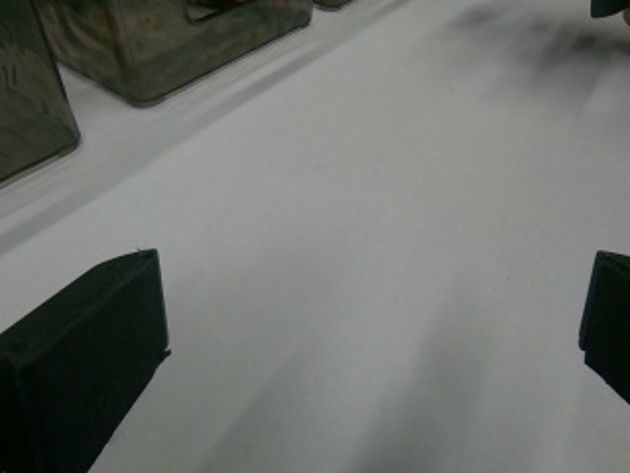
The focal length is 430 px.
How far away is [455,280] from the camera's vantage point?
166mm

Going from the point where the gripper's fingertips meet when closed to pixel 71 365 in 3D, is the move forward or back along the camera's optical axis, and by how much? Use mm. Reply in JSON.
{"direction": "back", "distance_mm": 51}

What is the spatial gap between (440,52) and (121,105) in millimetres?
206

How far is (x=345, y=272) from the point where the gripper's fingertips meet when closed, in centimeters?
5.1

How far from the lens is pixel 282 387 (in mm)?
133

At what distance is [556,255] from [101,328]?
0.177 metres

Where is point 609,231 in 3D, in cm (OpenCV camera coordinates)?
(13.7, -0.2, 19.2)

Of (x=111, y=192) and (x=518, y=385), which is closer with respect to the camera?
(x=518, y=385)

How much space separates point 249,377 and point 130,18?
15.9 cm

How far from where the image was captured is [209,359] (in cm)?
13.7

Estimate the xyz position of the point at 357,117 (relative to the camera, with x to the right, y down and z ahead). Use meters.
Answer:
(0.023, -0.064, 0.230)

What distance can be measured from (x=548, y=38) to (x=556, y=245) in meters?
0.227

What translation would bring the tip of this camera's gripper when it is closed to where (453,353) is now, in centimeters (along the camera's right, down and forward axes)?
(3.3, 3.3, 3.2)

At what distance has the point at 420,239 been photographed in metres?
0.178

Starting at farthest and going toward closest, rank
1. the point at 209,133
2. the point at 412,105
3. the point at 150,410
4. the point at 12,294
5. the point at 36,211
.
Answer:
the point at 412,105 > the point at 209,133 > the point at 36,211 > the point at 12,294 > the point at 150,410

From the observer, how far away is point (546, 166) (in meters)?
0.219

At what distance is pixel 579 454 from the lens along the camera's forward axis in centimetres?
12.7

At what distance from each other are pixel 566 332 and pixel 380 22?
0.251 metres

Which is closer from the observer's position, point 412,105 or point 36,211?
point 36,211

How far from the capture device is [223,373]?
0.135 meters

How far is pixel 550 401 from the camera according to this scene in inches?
5.40

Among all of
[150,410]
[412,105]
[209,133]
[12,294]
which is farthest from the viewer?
[412,105]

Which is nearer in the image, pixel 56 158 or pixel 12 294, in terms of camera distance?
pixel 12 294

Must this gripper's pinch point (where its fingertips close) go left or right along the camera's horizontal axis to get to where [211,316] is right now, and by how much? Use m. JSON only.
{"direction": "left", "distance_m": 0.050}

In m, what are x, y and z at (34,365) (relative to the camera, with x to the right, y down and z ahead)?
(-0.036, 0.016, 0.056)

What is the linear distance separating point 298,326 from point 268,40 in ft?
0.639

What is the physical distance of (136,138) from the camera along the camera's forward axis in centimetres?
20.2
